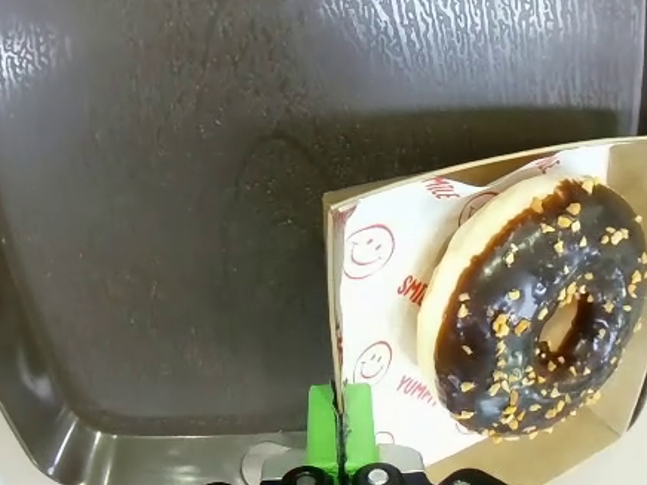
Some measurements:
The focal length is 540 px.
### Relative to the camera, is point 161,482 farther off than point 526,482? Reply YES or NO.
YES

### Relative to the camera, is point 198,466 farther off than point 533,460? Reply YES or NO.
YES

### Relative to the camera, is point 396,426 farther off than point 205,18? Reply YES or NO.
YES

